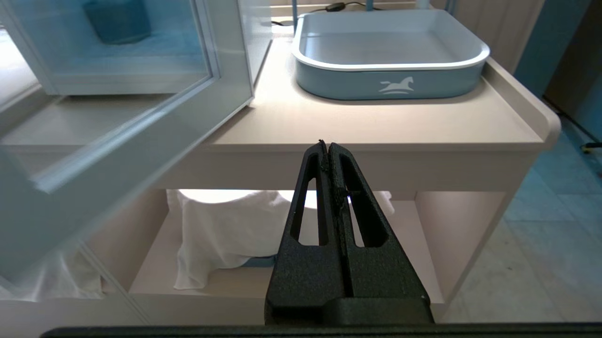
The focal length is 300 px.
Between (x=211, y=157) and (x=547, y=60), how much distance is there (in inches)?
89.45

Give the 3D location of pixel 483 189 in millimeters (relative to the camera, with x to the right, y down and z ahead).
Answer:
(296, 32, 497)

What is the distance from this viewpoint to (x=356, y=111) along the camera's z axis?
0.499 m

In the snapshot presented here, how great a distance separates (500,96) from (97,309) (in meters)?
1.128

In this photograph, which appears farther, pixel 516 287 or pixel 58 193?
pixel 516 287

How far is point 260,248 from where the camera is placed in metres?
0.778

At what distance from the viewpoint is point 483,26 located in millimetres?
965

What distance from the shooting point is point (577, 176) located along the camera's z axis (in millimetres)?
1599

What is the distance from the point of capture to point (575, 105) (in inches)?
76.96

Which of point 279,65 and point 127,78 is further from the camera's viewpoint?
point 279,65

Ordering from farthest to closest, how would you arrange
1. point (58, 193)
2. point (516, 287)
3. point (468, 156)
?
point (516, 287), point (468, 156), point (58, 193)

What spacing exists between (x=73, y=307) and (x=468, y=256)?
106.0cm

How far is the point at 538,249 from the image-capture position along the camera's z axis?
4.329 ft

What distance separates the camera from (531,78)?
6.395ft

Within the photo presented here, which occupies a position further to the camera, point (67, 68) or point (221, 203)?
point (221, 203)

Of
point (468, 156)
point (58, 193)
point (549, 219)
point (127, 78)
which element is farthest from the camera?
point (549, 219)

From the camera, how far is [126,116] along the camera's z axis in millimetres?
509

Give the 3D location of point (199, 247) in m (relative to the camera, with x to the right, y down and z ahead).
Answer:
(-0.262, 0.198, 0.780)

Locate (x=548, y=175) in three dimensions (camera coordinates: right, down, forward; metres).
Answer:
(1.308, 0.032, 1.611)

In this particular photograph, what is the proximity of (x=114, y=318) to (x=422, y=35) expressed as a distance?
3.836 ft

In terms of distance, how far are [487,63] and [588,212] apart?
141.4cm

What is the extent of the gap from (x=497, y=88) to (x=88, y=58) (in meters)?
0.746

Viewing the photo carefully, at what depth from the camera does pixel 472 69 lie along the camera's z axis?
19.72 inches
